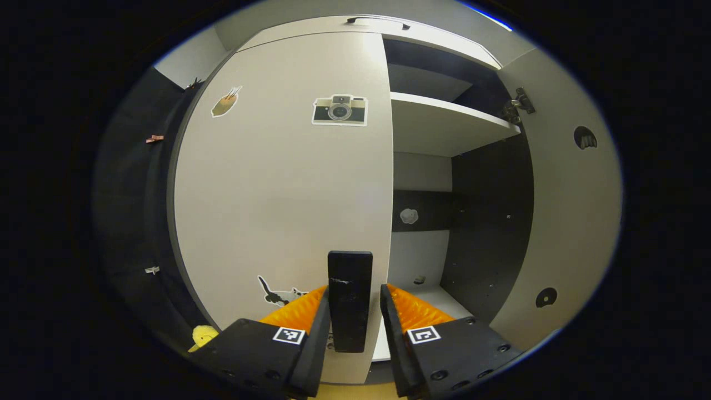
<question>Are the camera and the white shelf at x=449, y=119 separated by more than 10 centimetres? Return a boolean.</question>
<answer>true</answer>
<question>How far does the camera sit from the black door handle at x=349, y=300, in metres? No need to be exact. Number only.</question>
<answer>0.11</answer>
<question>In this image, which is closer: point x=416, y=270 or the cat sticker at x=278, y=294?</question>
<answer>cat sticker at x=278, y=294</answer>
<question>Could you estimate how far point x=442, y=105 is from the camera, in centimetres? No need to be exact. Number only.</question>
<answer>19</answer>
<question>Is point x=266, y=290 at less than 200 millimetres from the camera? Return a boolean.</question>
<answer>true</answer>
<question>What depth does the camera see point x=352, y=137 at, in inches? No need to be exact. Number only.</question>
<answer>6</answer>
